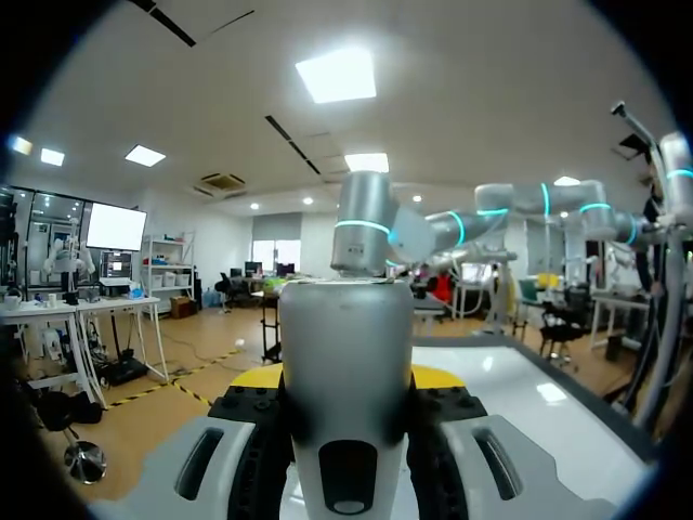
[request] Is the point at (348, 359) less than 5cm from the camera? True or false?
[reply] false
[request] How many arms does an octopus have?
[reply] An octopus has eight arms.
[request] Depth reading at point (377, 244)?
[reply] Along the camera's viewing axis, point (377, 244) is 38cm out.
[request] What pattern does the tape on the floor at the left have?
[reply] The floor tape has black and yellow stripes.
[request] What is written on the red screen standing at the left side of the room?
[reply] The screen is white and looks blank.
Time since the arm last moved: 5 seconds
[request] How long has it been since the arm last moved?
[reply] It has been 5 seconds since the arm last moved.
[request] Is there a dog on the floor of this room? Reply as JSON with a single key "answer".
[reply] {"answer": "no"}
[request] Please verify whether the lens is less than 180cm from point (212, 312). True or false?
[reply] false
